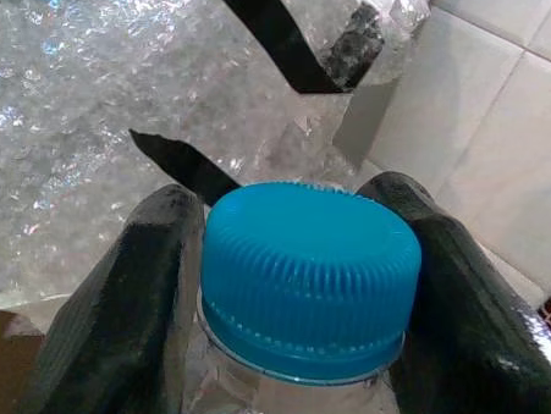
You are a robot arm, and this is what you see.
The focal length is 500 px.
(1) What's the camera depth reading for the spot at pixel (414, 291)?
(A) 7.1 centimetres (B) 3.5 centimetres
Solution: (A)
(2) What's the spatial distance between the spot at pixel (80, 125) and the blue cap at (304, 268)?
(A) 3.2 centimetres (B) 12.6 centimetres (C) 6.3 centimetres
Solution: (B)
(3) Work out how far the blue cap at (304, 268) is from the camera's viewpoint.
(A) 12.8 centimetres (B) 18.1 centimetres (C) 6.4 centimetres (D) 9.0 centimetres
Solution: (C)
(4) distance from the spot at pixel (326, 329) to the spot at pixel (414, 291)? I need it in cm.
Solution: 1.4 centimetres
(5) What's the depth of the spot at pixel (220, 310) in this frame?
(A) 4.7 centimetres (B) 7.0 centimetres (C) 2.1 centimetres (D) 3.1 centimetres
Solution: (B)
